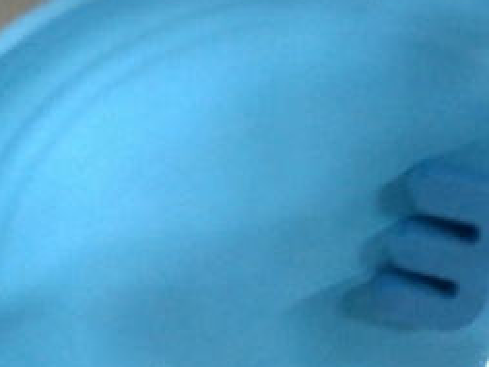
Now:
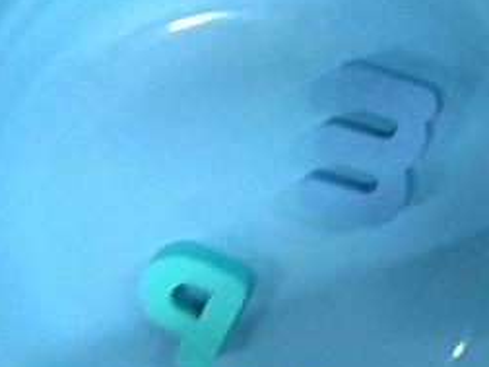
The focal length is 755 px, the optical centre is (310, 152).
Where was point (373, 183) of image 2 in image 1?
[452, 286]
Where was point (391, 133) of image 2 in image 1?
[473, 238]
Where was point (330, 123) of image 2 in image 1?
[406, 225]
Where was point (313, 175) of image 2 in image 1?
[384, 274]
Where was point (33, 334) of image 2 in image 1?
out of view
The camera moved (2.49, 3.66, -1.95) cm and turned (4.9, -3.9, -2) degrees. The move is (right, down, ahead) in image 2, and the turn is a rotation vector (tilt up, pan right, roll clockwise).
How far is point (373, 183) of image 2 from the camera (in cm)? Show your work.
Same point in image 1: (452, 286)
Lens distortion: small
Corrected for the turn = (452, 286) rotated by (-4.9, 3.9, 2) degrees = (503, 362)
Shift in y = 362 - 183 = 179 px
Pixels from centre = 362 - 152 = 210 px
Depth = (focal length · move down - pixels from centre · move ahead) / shift = (755 · 3.66 - 210 · (-1.95)) / 179 = (2763.3 - (-409.5)) / 179 = 3172.8 / 179 = 17.7 cm
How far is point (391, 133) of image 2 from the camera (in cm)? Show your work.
Same point in image 1: (473, 238)
Lens distortion: small
Corrected for the turn = (473, 238) rotated by (-4.9, 3.9, 2) degrees = (526, 313)
Shift in y = 313 - 133 = 180 px
Pixels from centre = 313 - 152 = 161 px
Depth = (focal length · move down - pixels from centre · move ahead) / shift = (755 · 3.66 - 161 · (-1.95)) / 180 = (2763.3 - (-313.95)) / 180 = 3077.25 / 180 = 17.1 cm
